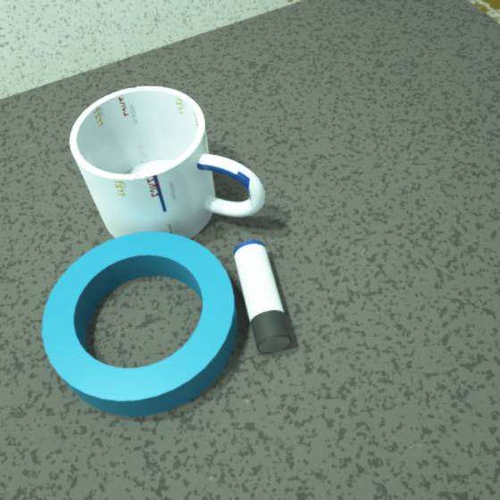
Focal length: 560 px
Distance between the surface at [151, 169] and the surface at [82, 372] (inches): 6.7in
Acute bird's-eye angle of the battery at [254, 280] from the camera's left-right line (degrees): 78 degrees
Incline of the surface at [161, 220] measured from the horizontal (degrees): 89 degrees
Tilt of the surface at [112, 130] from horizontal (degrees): 89 degrees
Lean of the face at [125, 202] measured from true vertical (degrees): 1 degree
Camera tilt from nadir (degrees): 36 degrees
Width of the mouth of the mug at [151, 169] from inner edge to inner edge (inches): 3.0in
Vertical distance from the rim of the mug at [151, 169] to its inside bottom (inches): 2.5in
